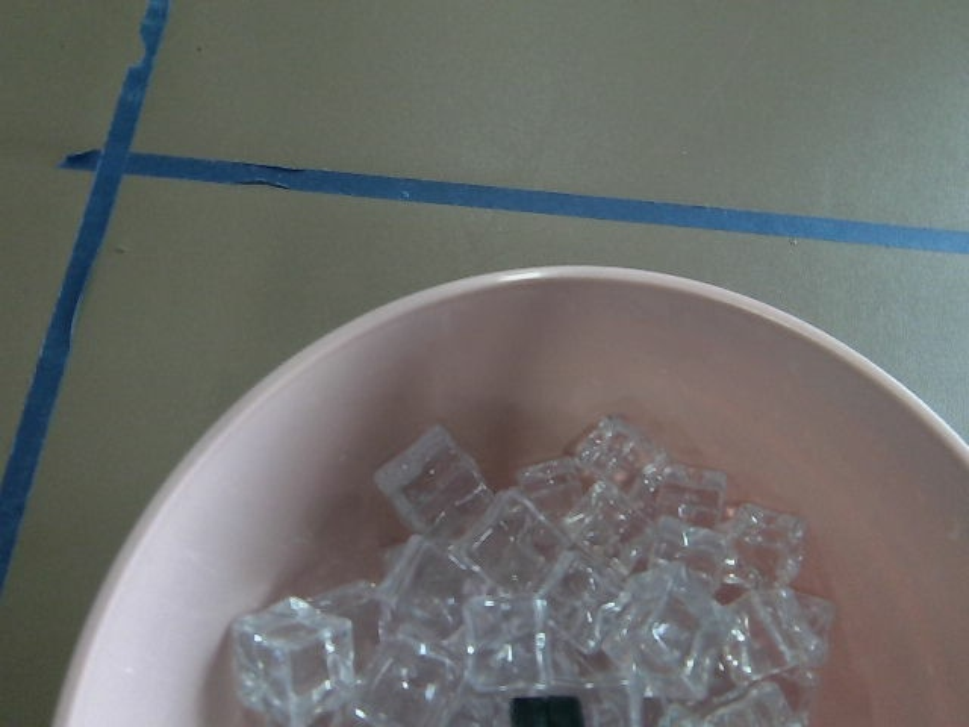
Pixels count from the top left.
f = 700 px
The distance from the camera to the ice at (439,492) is 20.0 centimetres.
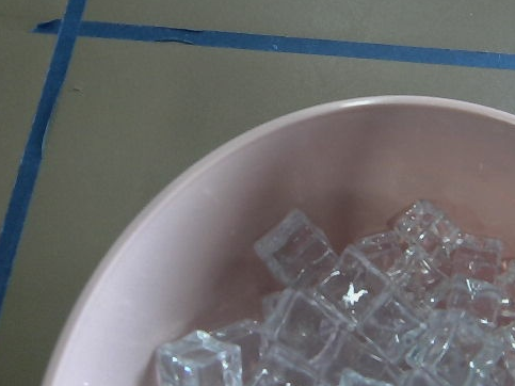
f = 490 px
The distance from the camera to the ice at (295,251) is 20.0 centimetres.
